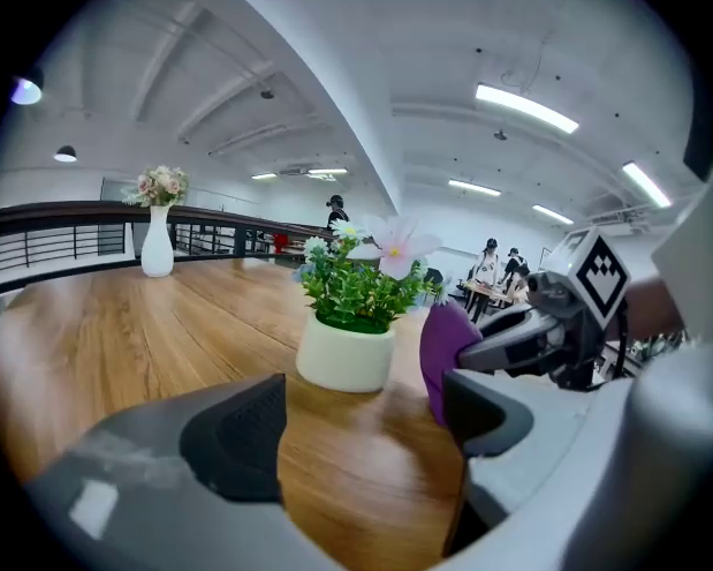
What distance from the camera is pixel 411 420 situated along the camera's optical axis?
0.522 feet

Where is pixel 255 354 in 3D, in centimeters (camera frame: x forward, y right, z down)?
(21.4, -14.1, 9.6)

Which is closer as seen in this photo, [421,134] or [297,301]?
[297,301]

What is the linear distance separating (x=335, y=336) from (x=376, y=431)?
107 mm

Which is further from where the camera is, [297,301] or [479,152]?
[479,152]

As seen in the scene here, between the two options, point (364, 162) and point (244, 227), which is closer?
point (244, 227)

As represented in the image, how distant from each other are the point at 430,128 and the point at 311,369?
3947 mm

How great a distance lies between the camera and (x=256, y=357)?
0.209 m

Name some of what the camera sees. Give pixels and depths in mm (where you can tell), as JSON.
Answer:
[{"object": "white pot", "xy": [346, 355], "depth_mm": 180}, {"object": "cloth", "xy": [447, 355]}]

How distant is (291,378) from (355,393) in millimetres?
79

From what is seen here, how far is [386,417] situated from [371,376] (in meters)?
0.048

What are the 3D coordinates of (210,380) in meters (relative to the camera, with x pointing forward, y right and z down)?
(0.148, -0.165, 0.106)

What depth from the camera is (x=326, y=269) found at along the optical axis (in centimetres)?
18.5

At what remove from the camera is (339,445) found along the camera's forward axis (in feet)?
0.402

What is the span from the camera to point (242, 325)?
0.271 meters

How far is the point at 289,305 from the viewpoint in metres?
0.403

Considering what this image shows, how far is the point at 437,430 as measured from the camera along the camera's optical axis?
0.145 m

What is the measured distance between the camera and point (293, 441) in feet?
0.385
